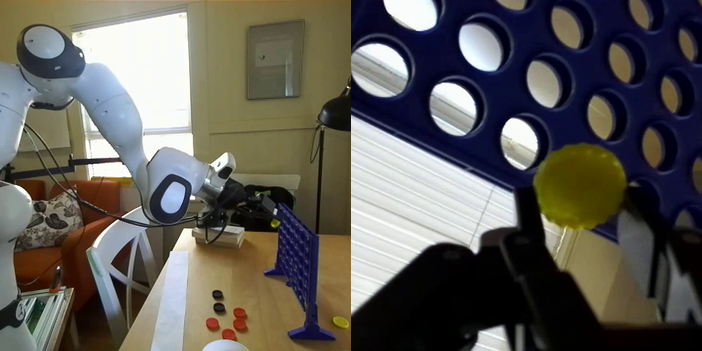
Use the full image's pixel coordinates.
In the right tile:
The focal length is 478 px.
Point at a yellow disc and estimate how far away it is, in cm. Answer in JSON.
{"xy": [580, 186], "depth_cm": 15.9}
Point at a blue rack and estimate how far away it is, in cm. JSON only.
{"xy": [588, 73], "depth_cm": 23.7}
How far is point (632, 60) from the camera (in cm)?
25.6
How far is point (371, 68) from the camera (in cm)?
73.1
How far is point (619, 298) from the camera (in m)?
0.939
